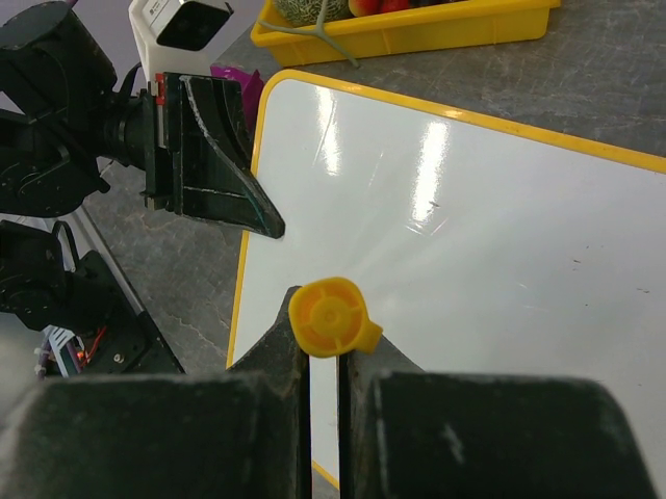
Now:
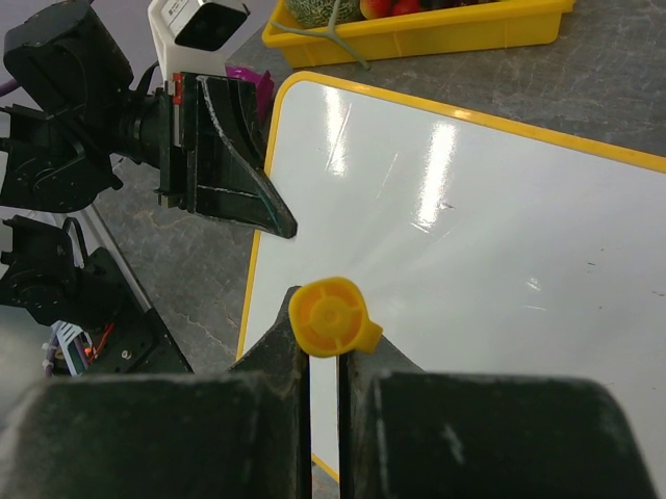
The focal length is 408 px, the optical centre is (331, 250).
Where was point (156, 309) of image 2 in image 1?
[148, 311]
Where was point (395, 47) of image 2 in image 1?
[385, 44]
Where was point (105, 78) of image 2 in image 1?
[88, 80]
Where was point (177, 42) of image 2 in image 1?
[159, 42]
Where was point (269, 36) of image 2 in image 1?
[257, 35]
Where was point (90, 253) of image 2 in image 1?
[81, 256]
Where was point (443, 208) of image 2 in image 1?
[431, 207]
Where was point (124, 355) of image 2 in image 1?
[116, 358]
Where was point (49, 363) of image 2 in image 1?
[41, 368]
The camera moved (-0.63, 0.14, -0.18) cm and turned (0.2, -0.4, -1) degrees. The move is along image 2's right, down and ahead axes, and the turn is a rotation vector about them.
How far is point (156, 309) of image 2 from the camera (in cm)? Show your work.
Same point in image 1: (148, 311)
Lens distortion: small
With the camera's turn undone = (148, 311) rotated by (-0.2, 0.4, 1) degrees = (150, 309)
Parallax in x = 150 - 156 = -6 px, too small to triangulate
Depth by eye ≈ 48.7 cm
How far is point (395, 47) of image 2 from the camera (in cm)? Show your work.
Same point in image 1: (385, 44)
Lens distortion: small
With the camera's turn undone = (385, 44) rotated by (-0.2, 0.4, 1) degrees = (391, 47)
Parallax in x = 391 - 395 = -4 px, too small to triangulate
Depth by eye ≈ 49.3 cm
